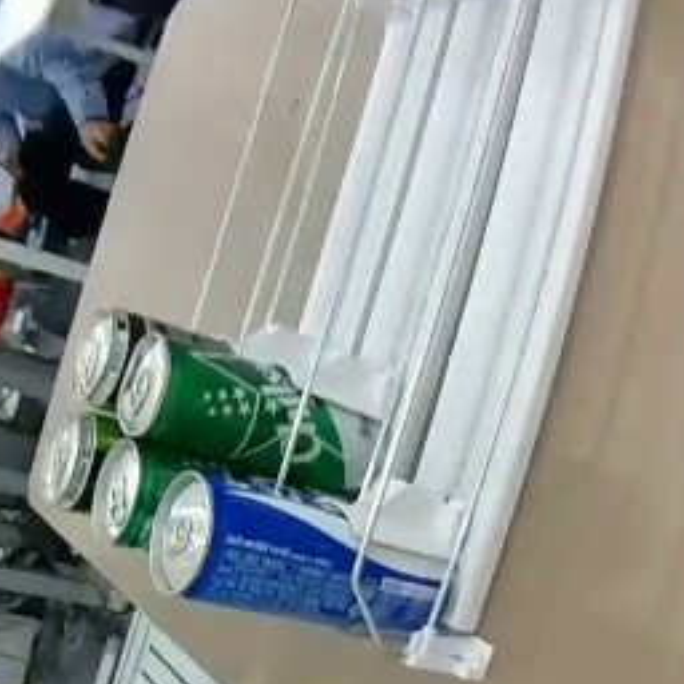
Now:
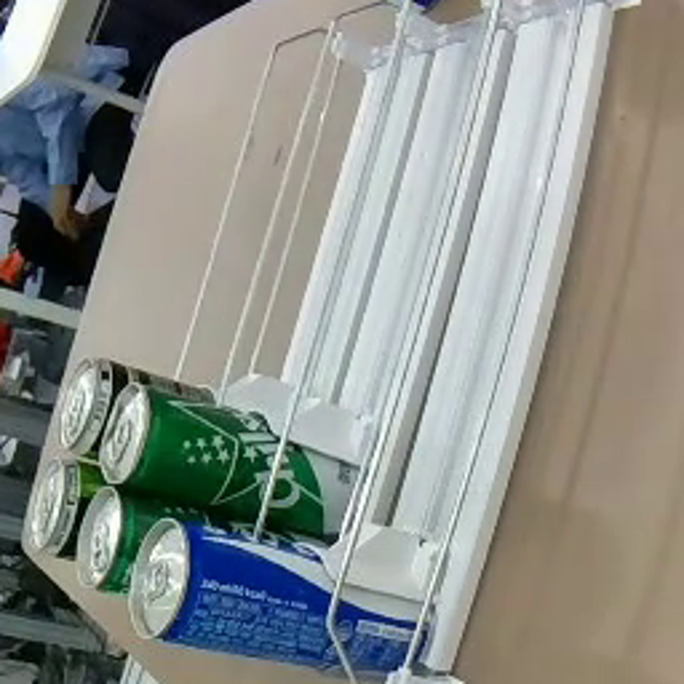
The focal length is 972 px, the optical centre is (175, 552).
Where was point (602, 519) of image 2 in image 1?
[632, 480]
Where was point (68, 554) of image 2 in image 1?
[82, 508]
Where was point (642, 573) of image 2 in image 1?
[673, 535]
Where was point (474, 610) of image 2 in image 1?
[499, 570]
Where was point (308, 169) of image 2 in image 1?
[326, 120]
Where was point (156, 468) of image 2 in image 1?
[176, 421]
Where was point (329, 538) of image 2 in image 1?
[351, 493]
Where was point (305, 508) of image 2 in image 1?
[327, 463]
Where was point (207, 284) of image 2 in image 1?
[220, 236]
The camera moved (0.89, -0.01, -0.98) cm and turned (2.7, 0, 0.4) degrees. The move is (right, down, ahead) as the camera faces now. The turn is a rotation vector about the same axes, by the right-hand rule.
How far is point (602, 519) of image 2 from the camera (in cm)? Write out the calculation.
In image 1: (632, 480)
Lens distortion: too large to triangulate
Depth by eye: about 37.4 cm
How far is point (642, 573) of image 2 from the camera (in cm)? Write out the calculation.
In image 1: (673, 535)
Lens distortion: too large to triangulate
Depth by eye: about 35.0 cm
